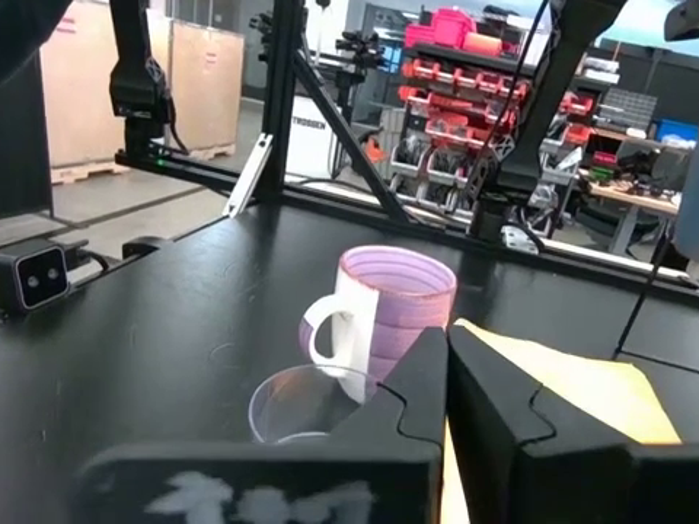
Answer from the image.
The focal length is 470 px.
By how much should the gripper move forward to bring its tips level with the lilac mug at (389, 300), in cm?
Estimated 18.3 cm.
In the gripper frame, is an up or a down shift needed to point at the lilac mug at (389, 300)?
Move down.
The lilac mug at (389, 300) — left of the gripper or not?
Yes
